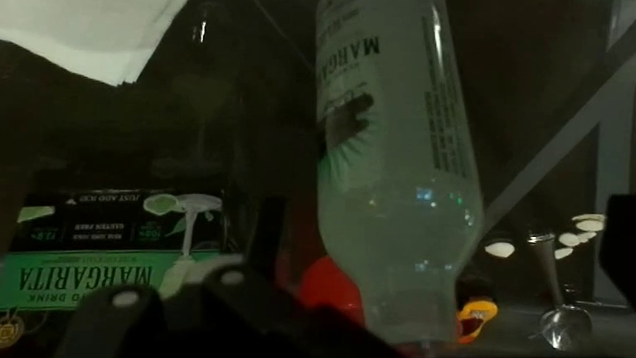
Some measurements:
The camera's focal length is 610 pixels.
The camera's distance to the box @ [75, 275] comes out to 30.9 cm.
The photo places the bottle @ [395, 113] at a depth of 16.9 cm.
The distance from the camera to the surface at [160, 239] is 31.9 cm.
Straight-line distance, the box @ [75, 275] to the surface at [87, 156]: 6.8 cm.
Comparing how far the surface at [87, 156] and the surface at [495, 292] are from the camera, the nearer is the surface at [87, 156].
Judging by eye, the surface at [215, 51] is 26.9 cm from the camera.
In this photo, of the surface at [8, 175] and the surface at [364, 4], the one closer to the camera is the surface at [364, 4].
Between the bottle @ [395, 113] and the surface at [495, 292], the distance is 34.5 cm.
